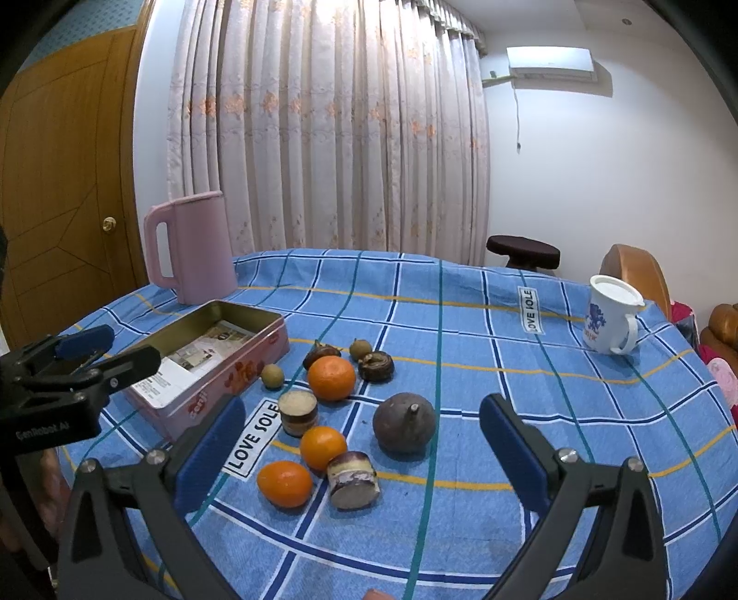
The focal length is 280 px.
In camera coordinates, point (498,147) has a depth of 79.9 inches.
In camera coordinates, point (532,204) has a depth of 80.6 inches.
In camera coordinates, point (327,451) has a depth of 7.3 inches.
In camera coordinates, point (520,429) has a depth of 3.0 inches.
